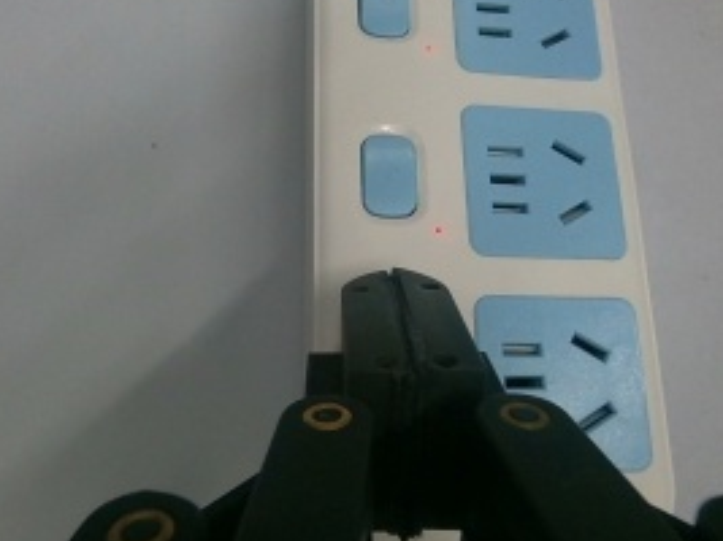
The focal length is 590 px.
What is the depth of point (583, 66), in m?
0.134
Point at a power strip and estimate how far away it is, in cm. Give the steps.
Location: (472, 171)
Edge pixels: (312, 233), (640, 233)
Span in pixels = 640 - 312 = 328 px
True span ≈ 7.0 cm
Distance from the camera = focal length * true span / span in pixels = 590 * 7.0 / 328 = 12.6 cm
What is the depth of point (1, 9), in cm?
15.2
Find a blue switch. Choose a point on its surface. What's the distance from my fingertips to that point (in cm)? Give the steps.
Where the fingertips would meet: pixel (386, 323), depth ≈ 11.4 cm
Blue switch: pixel (385, 150), depth ≈ 12.5 cm
Forward = object depth - fingertip depth = 12.5 - 11.4 = 1.1 cm
Right of the fingertips ≈ 0.1 cm
Down from the fingertips ≈ -3.6 cm
Straight-line distance = sqrt(forward^2 + right^2 + down^2) = sqrt(1.1^2 + 0.1^2 + (-3.6)^2) = 3.8 cm
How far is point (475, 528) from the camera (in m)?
0.073
